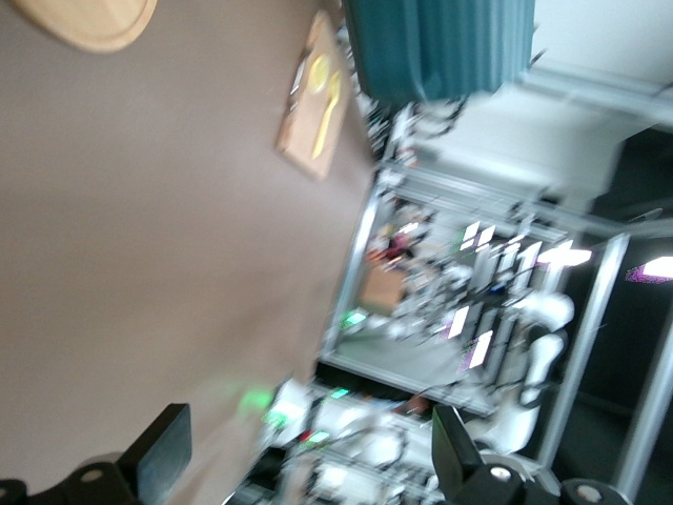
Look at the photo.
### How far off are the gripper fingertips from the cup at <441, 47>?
about 15.6 centimetres

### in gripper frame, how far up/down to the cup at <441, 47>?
14.7 centimetres up

